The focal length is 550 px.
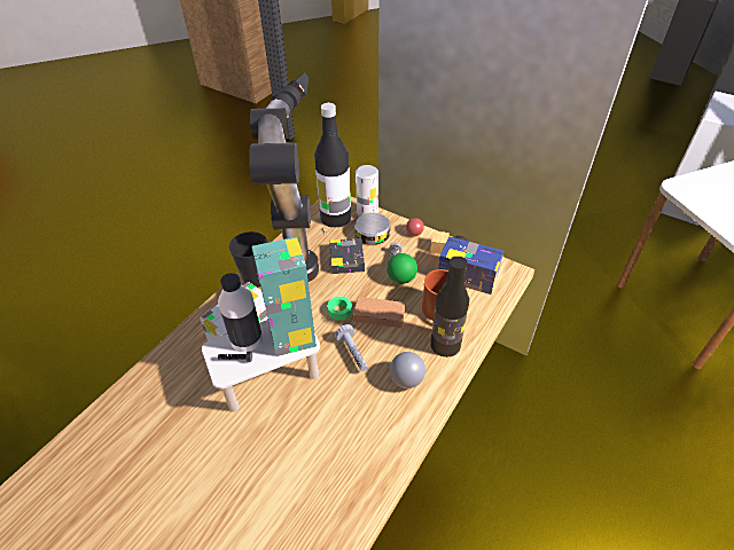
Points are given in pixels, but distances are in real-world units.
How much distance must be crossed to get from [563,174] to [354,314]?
0.632 metres

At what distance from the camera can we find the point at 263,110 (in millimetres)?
1181

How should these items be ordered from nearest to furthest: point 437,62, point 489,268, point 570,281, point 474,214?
point 489,268, point 437,62, point 474,214, point 570,281

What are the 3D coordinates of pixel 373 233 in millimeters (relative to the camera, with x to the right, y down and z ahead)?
(15, -96, 1262)

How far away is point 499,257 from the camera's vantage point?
114.8cm

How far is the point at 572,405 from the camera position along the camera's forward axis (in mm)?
1689

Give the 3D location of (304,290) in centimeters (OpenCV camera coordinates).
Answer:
(-9.8, 2.4, 86.3)

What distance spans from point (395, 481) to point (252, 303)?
1.230 ft

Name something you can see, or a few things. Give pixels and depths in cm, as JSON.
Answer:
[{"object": "bottle", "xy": [451, 311], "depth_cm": 96.4}, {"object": "can", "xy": [367, 189], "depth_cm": 126.9}, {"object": "box", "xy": [346, 256], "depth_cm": 122.2}]

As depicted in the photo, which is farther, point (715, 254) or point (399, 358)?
point (715, 254)

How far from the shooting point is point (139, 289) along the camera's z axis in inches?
80.47

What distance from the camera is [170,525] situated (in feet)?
2.795

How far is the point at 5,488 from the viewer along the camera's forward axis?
0.895 meters

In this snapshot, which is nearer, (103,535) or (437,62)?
(103,535)

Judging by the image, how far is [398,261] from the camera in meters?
1.156

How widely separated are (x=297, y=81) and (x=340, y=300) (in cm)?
53.7

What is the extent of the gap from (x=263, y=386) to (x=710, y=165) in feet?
6.344

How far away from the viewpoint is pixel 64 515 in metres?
0.865
